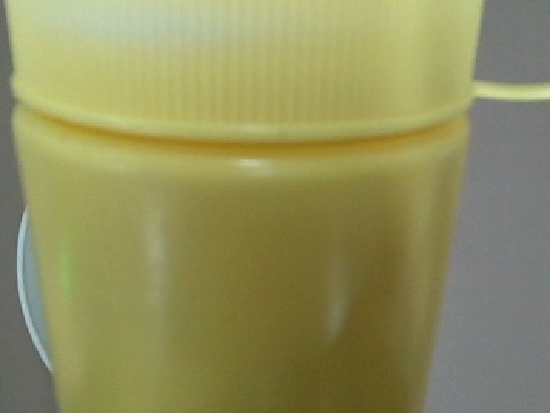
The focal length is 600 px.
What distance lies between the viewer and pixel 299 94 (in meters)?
0.066

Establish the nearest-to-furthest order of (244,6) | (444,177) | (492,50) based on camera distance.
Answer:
(244,6) < (444,177) < (492,50)

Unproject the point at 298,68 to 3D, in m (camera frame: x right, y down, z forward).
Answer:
(0.003, -0.015, 0.065)

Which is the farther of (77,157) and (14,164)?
(14,164)

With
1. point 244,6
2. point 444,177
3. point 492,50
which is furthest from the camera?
point 492,50

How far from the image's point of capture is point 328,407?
0.264 feet

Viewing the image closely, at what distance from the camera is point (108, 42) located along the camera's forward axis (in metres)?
0.065

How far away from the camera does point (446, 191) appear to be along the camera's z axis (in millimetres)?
193

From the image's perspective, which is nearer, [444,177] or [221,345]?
[221,345]

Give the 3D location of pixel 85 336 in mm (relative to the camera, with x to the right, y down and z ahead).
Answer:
(-25, 17, 81)

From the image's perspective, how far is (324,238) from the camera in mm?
70

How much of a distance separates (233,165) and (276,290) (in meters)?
0.016

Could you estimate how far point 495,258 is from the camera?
1.095ft

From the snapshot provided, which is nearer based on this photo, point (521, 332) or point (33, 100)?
point (33, 100)

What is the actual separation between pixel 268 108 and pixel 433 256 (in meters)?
0.159

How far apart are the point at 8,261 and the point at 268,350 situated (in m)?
0.303

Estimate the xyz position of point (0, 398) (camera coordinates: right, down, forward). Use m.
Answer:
(-0.153, 0.108, 0.340)

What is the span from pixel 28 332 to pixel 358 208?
0.314m

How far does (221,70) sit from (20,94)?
30 mm

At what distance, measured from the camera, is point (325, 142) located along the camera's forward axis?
0.225ft

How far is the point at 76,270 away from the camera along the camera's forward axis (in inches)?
3.08

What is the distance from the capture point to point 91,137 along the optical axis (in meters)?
0.071

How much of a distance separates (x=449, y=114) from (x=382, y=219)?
0.107 meters
